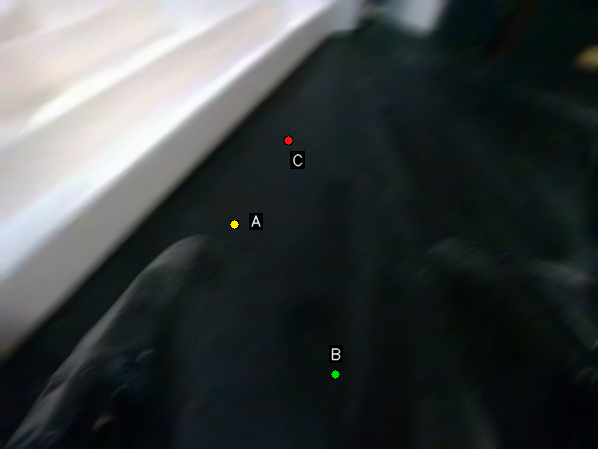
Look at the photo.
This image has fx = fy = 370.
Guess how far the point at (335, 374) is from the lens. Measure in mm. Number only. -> 143
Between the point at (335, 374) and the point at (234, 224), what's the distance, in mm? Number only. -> 87
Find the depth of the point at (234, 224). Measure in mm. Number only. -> 185
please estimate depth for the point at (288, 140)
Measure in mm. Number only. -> 240
